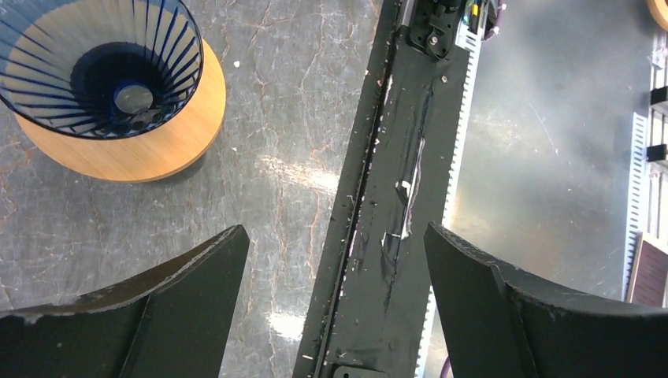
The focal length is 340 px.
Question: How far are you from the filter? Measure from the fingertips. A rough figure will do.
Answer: About 191 millimetres

